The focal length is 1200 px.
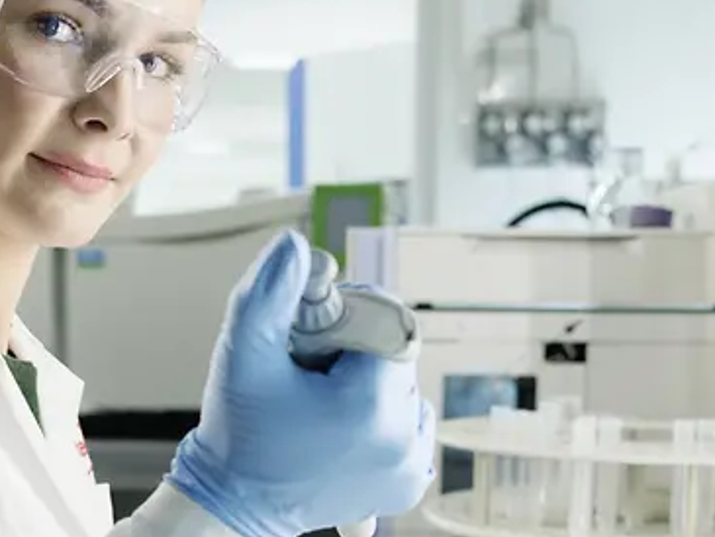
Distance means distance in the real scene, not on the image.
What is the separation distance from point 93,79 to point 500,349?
94cm

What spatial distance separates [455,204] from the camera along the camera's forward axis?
9.32 feet

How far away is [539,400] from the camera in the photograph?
157 cm

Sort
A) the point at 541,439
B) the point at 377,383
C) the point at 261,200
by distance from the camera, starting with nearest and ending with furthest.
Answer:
the point at 377,383
the point at 541,439
the point at 261,200

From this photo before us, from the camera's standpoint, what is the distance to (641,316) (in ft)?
5.17

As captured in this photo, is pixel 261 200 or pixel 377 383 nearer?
pixel 377 383

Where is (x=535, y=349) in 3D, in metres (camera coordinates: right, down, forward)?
(0.24, 0.11, 1.57)

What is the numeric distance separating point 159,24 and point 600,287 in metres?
0.97

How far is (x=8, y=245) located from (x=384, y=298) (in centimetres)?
36

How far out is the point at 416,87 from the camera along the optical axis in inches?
114

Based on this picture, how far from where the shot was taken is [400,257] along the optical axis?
62.1 inches

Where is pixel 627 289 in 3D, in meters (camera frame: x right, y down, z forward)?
(0.36, 0.03, 1.59)

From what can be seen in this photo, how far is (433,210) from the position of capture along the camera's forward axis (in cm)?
285

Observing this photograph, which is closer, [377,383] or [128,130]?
[377,383]

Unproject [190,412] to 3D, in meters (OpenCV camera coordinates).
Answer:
(-0.39, 0.34, 2.78)

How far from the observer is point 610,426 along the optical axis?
1.21 metres

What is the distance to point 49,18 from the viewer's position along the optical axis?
71cm

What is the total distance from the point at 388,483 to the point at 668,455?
60cm

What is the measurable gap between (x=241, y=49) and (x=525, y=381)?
5696mm

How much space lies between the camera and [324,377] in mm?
602

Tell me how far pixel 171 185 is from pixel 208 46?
6.60 meters

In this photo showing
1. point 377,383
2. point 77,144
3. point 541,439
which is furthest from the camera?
point 541,439

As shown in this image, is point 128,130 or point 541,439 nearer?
point 128,130
